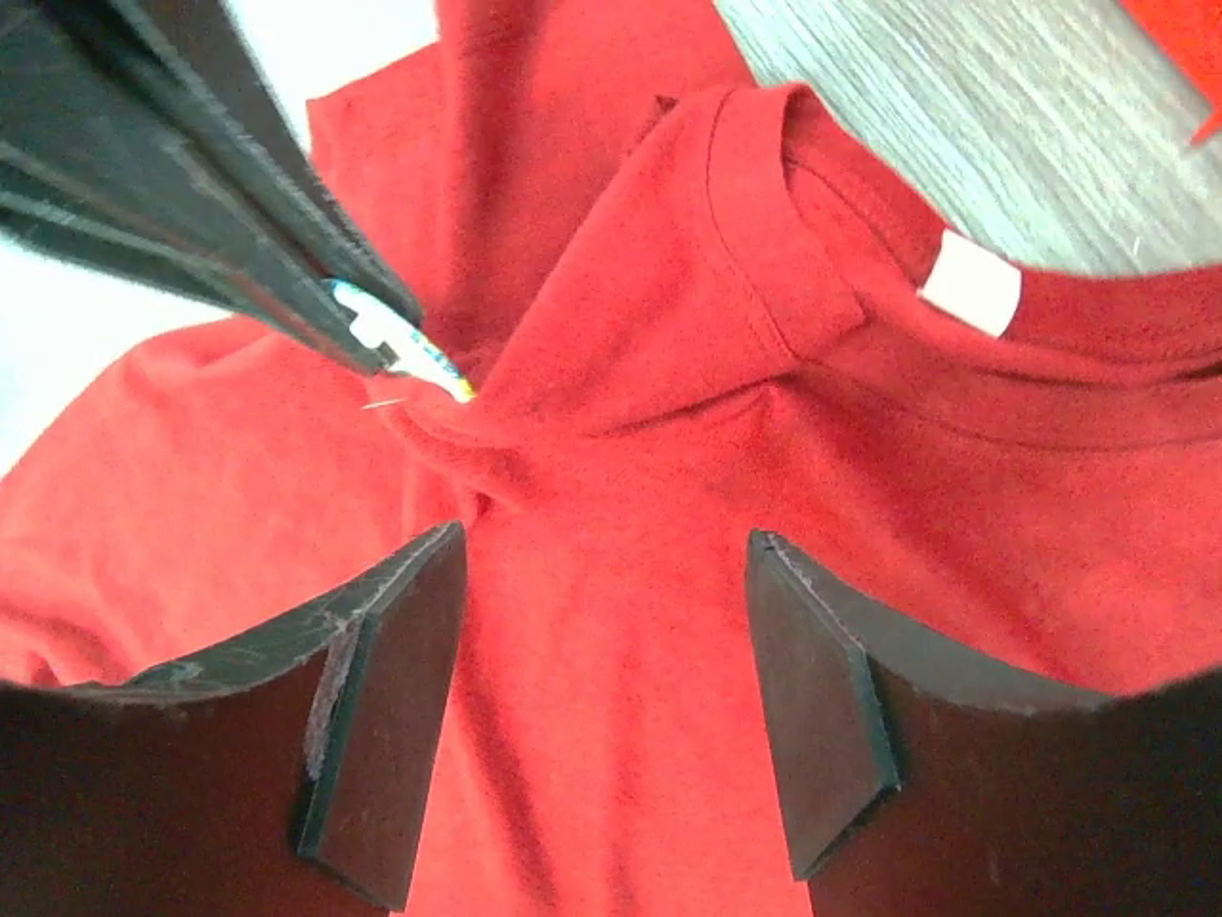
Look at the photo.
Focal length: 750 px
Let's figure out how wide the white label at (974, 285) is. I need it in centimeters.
Approximately 2.6 cm.
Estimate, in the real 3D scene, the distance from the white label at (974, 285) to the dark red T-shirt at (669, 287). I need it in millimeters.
Approximately 86 mm.
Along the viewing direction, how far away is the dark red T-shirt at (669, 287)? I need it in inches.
Approximately 7.9 in.
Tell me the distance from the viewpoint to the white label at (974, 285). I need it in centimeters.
Approximately 20.7 cm.
